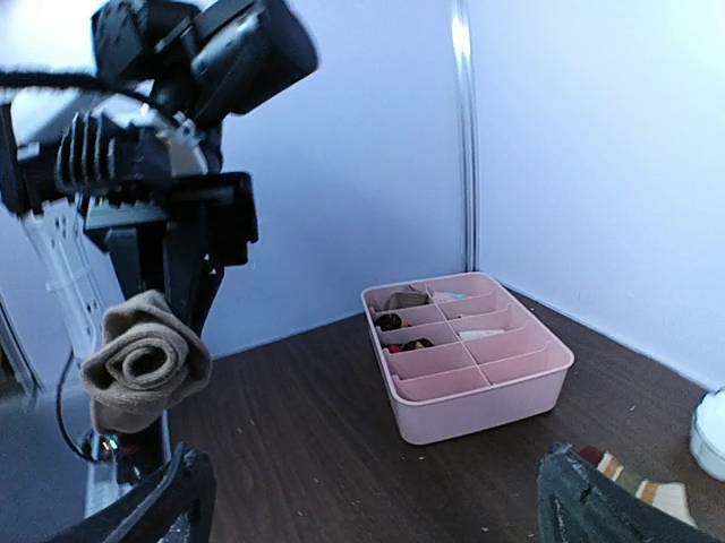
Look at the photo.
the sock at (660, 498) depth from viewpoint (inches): 10.8
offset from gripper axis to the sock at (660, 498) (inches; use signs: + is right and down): (12.2, 9.7)
